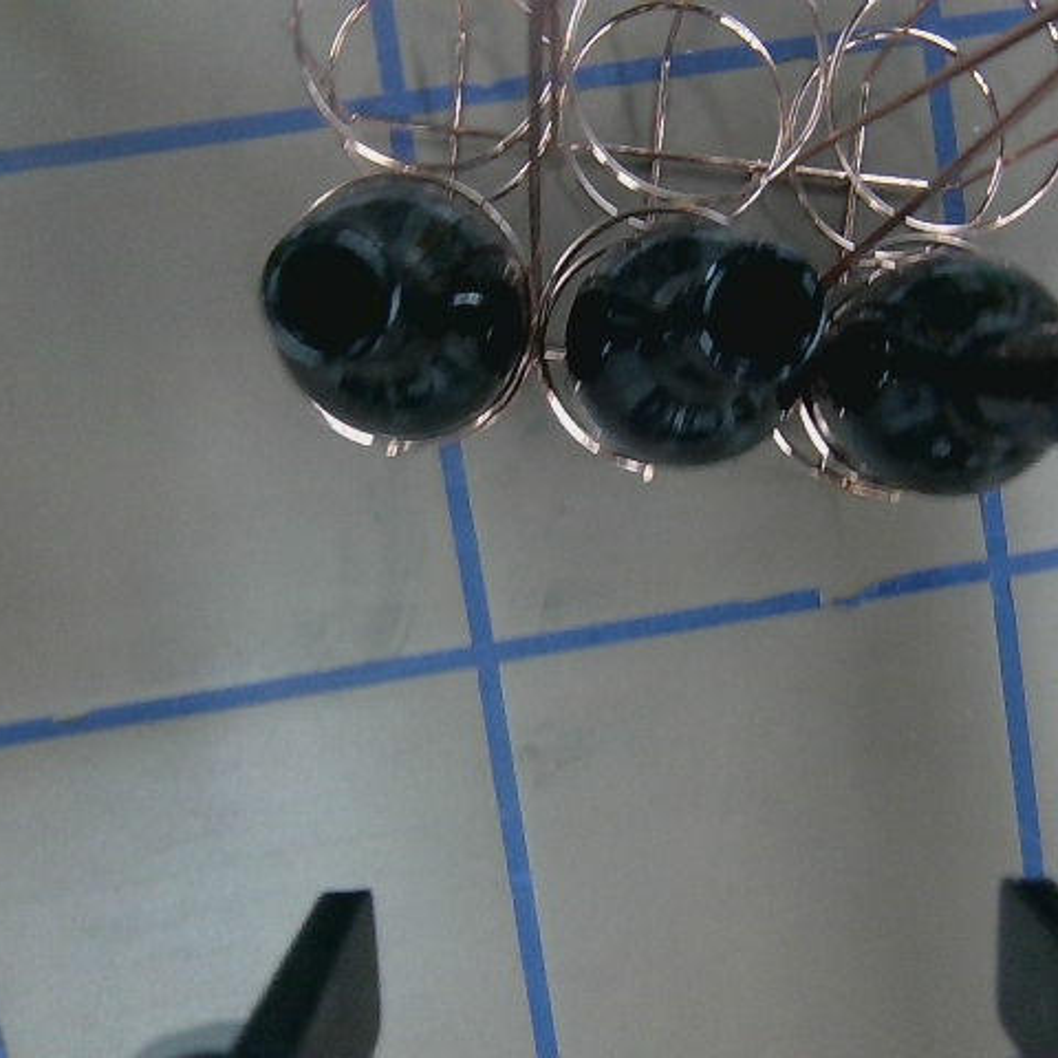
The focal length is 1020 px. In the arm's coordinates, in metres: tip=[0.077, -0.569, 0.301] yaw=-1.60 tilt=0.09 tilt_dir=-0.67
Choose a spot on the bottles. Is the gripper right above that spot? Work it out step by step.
Bottles: at (691, 355)
Going straight down, the gripper lands at: (598, 644)
Error right in the image ≈ 0.012 m
Error up in the image ≈ 0.095 m
Image right, in the arm's axes = (cos(yaw), sin(yaw)) = (cos(-1.60), sin(-1.60)) = (-0.029, -1.000)
Image up, in the arm's axes = (-sin(yaw), cos(yaw)) = (1.000, -0.029)
Move = error right * image right + error up * image up = 0.012 * (-0.029, -1.000) + 0.095 * (1.000, -0.029) = (0.095, -0.015) m
Target = tip + move = (0.077, -0.569) + (0.095, -0.015) = (0.172, -0.584) m
Length of the move = sqrt(0.095^2 + (-0.015)^2) = 0.096 m
Lined up (within 0.02 m)? 0.096 >= 0.02, so no
